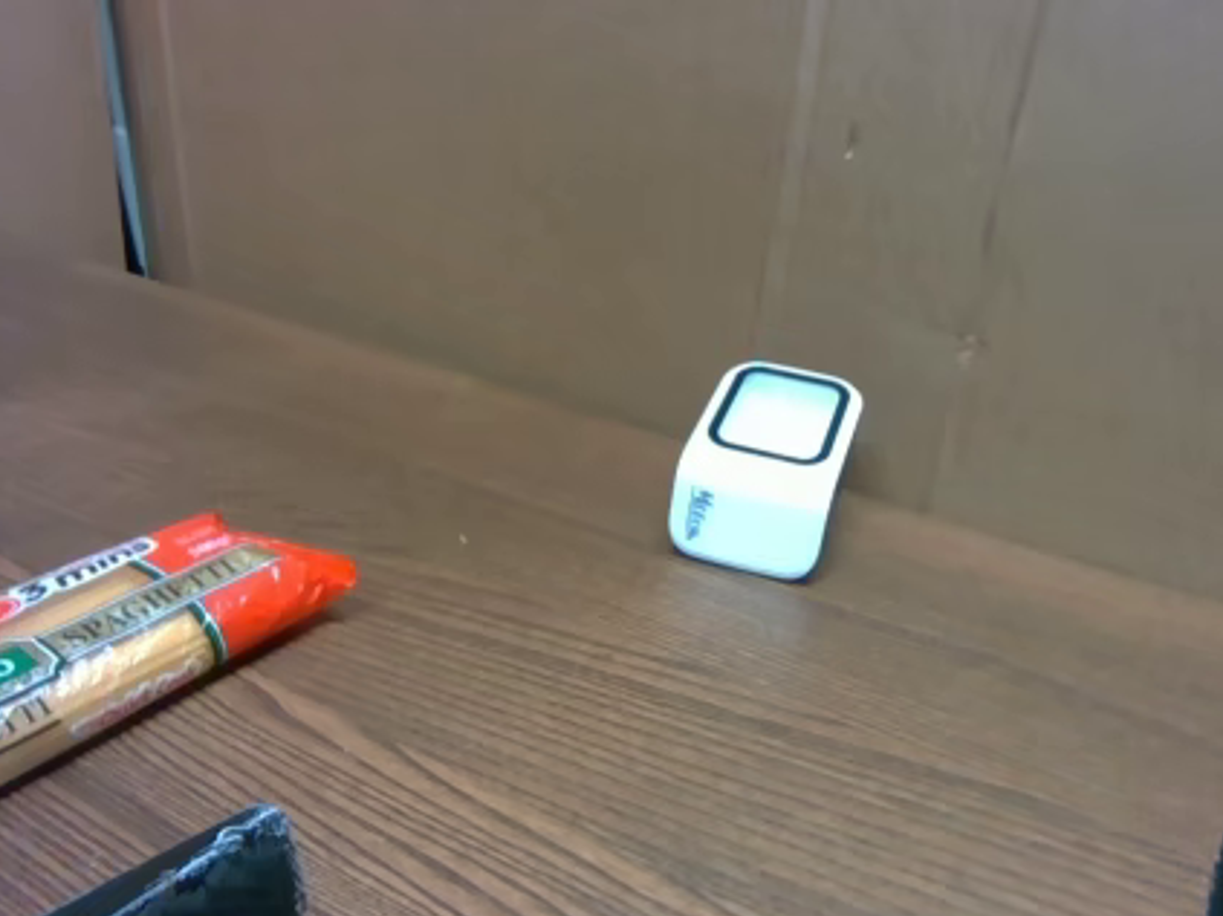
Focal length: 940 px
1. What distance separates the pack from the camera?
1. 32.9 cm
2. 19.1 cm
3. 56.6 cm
1. 32.9 cm
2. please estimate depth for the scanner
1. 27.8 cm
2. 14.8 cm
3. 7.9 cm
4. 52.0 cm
4. 52.0 cm
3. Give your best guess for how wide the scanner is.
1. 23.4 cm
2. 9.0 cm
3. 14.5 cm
2. 9.0 cm
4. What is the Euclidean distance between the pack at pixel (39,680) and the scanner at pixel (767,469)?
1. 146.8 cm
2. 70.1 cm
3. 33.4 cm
3. 33.4 cm
